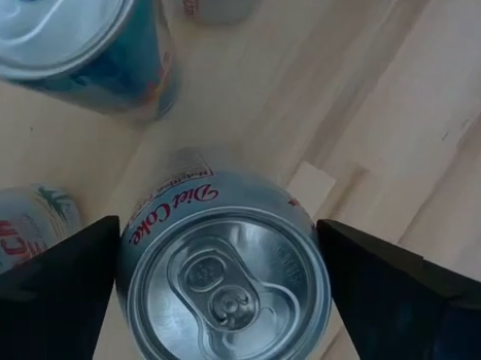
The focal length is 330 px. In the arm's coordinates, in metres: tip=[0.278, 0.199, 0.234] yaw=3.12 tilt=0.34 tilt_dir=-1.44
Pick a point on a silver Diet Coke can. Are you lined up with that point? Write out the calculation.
Silver Diet Coke can: pixel (224, 265)
Going straight down, the gripper lands at: (227, 236)
Error right in the picture ≈ -0.002 m
Error up in the picture ≈ -0.005 m
Picture right, in the arm's axes = (cos(yaw), sin(yaw)) = (cos(3.12), sin(3.12)) = (-1.000, 0.022)
Picture up, in the arm's axes = (-sin(yaw), cos(yaw)) = (-0.022, -1.000)
Move = error right × picture right + error up × picture up = -0.002 × (-1.000, 0.022) + (-0.005) × (-0.022, -1.000) = (0.002, 0.005) m
New position = tip + move = (0.278, 0.199) + (0.002, 0.005) = (0.280, 0.204) m
Distance to move = √(0.002² + 0.005²) = 0.005 m
Lined up (within 0.02 m)? 0.005 < 0.02, so yes
